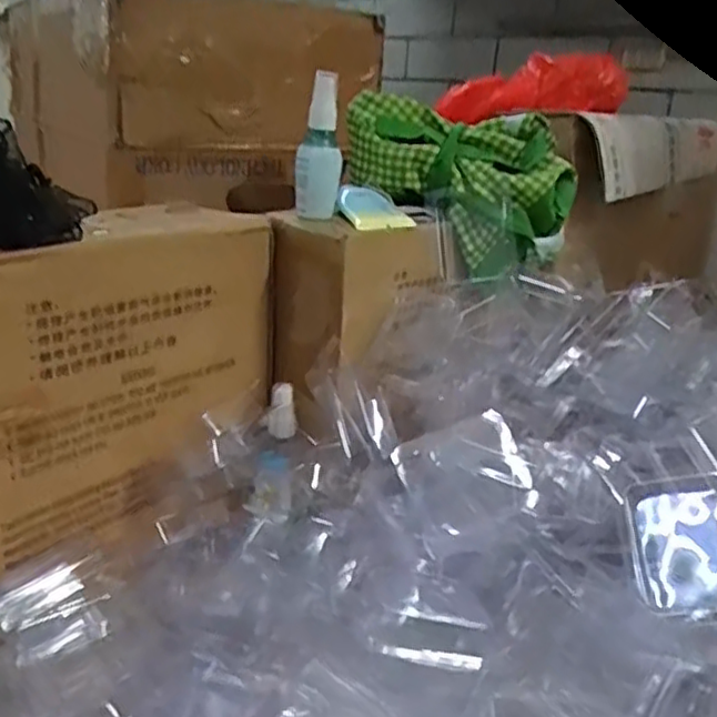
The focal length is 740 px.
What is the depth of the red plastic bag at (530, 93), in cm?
80.6
